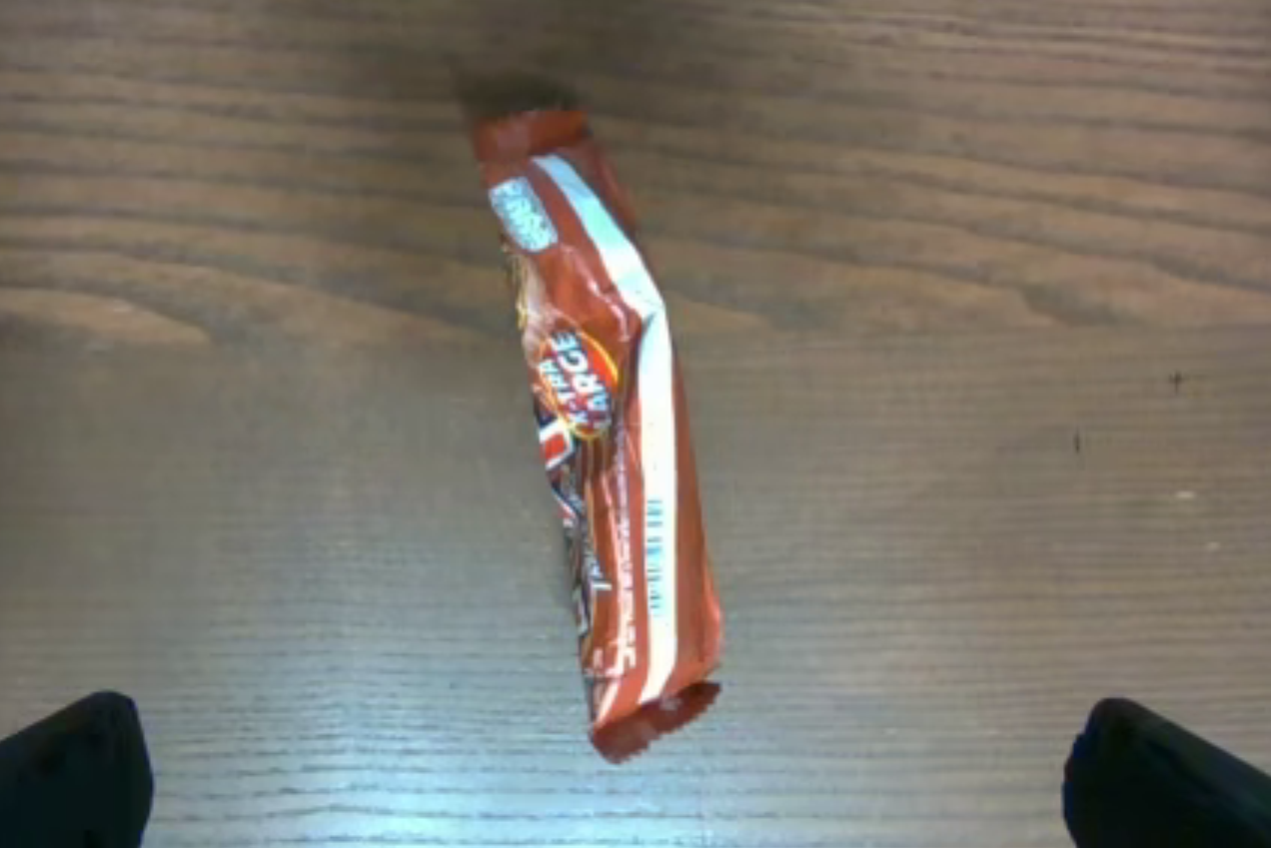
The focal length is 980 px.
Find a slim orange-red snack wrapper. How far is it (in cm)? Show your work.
Pixel: (598, 340)
Edges: (548, 109), (670, 730)
Apparent size = √((670 - 548)² + (730 - 109)²) = 633 px
Physical size ≈ 16.8 cm
Distance from the camera = focal length × physical size / apparent size = 980 × 16.8 / 633 = 26.0 cm
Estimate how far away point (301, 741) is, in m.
0.272
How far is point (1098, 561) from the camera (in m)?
0.296
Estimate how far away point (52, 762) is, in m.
0.085
